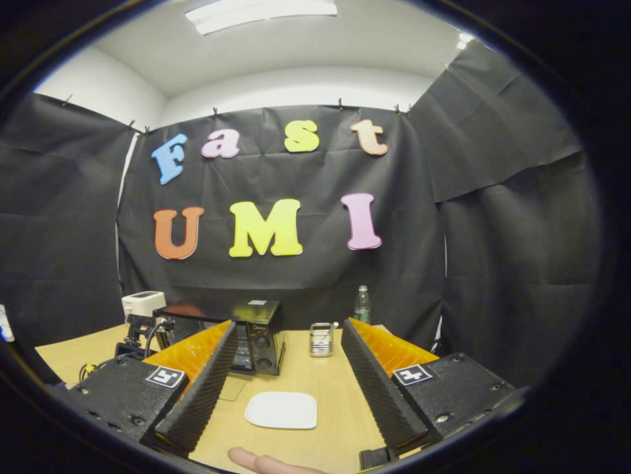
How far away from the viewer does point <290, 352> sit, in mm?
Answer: Estimated at 593 mm.
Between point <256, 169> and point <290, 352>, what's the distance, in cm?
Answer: That's roughly 100.3 cm.
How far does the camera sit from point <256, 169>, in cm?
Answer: Depth: 106.7 cm.
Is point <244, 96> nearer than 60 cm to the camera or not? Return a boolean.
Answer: false
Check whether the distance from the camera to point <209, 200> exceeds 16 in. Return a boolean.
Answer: true
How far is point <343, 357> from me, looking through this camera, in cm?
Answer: 55.2 cm, roughly.
